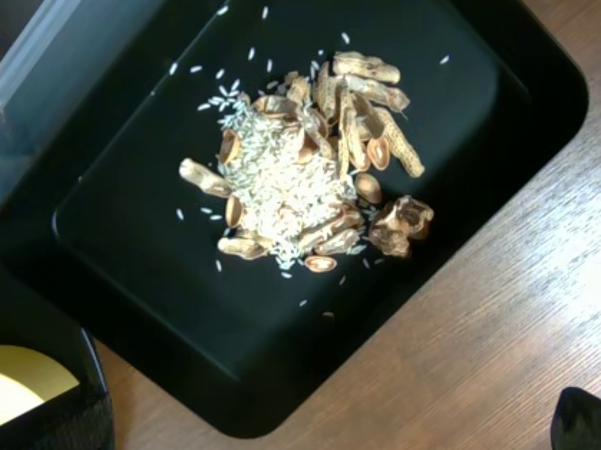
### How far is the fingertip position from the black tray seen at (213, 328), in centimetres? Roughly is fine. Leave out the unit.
21

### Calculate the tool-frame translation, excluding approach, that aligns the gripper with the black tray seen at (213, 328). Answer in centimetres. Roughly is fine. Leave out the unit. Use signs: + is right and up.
(-7, -10)

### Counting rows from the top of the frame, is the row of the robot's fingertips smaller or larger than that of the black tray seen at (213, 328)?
larger

